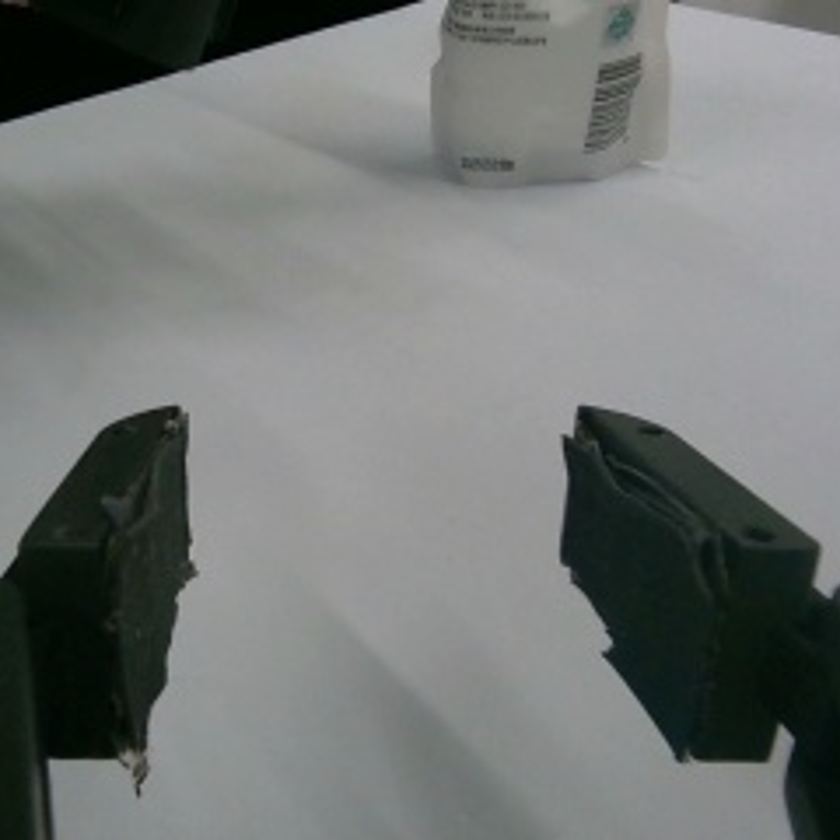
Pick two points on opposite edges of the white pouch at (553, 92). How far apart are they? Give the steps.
Actual size ≈ 8.8 cm
Edges: (432, 92), (666, 92)
Size in pixels = 666 - 432 = 234 px
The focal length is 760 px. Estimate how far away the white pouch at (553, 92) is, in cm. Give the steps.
Distance from the camera = focal length · actual size / size in pixels = 760 · 8.8 / 234 = 28.6 cm
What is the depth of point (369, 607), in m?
0.16
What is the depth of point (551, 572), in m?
0.17
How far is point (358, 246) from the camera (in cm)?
26.8
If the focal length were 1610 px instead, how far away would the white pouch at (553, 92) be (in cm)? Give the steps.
Distance from the camera = focal length · actual size / size in pixels = 1610 · 8.8 / 234 = 60.5 cm
